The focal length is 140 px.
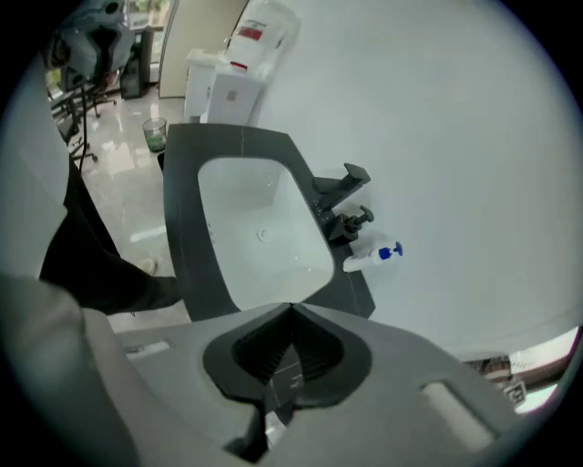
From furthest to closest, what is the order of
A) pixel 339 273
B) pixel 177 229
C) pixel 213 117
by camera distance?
pixel 213 117
pixel 339 273
pixel 177 229

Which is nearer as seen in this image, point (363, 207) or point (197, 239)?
point (197, 239)

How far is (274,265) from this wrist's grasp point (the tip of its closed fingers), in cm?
34.7

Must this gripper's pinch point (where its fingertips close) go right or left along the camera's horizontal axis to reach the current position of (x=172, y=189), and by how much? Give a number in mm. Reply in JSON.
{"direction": "left", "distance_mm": 261}

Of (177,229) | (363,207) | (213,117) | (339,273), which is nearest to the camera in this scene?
(177,229)

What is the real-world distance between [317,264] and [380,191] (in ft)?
0.93

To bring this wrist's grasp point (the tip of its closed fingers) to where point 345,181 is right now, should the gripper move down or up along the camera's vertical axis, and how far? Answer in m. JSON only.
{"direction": "up", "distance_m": 0.186}

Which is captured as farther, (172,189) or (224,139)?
(224,139)

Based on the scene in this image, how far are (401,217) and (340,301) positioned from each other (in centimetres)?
28.2

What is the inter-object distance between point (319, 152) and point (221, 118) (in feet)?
2.39

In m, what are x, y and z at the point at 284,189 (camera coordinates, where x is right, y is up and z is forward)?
(-0.025, 0.155, 0.478)

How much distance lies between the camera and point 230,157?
0.36 metres

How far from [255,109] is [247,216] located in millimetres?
786

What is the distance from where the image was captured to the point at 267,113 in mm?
635

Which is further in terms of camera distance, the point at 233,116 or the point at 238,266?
the point at 233,116

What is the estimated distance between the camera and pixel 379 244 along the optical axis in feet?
1.23

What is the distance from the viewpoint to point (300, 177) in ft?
1.53

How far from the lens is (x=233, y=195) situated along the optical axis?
43.4cm

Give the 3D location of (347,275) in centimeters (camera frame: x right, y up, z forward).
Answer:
(17.2, -13.1, 39.7)

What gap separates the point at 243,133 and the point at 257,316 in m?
0.56

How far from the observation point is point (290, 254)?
47.0 centimetres

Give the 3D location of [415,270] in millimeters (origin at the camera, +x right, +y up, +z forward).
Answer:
(343, -105, 296)

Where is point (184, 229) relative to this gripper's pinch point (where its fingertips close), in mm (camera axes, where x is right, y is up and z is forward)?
(-207, 59, 127)

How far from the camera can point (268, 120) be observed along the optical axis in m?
0.65

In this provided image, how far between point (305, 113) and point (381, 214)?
483 millimetres

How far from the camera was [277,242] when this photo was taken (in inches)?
19.13

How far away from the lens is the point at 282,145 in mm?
498
